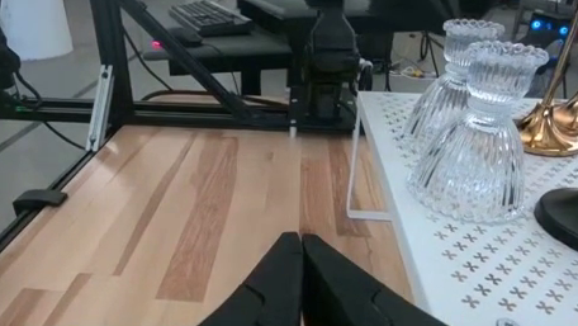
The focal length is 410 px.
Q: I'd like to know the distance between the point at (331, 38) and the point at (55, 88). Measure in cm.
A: 289.2
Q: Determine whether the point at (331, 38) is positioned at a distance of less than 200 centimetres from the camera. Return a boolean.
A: True
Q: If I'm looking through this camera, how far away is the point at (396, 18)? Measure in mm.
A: 362
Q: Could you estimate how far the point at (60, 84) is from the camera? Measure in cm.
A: 300.8
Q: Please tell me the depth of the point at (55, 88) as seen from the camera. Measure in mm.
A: 2919
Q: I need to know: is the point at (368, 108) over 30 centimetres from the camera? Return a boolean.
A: True
